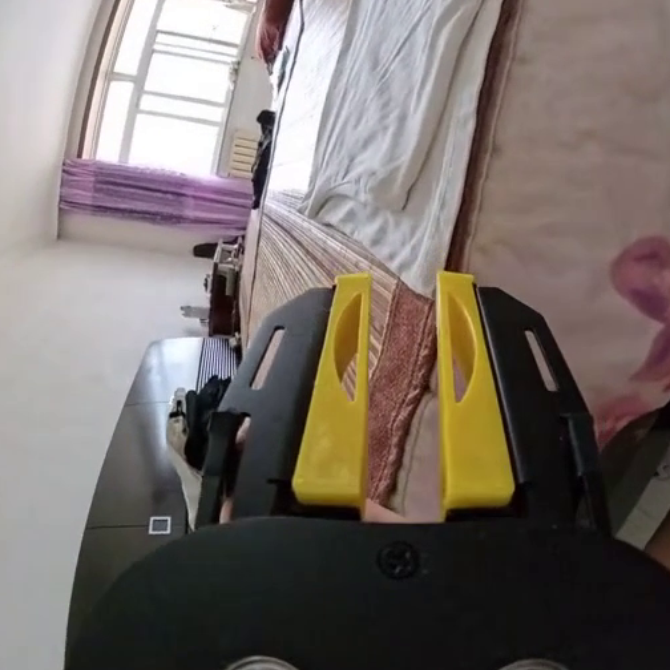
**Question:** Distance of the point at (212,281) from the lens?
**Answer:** 2.91m

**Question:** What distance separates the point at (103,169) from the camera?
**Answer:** 3.85m

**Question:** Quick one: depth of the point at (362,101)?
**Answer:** 0.40m

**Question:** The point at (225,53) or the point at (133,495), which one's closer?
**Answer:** the point at (133,495)

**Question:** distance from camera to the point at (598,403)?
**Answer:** 0.23m

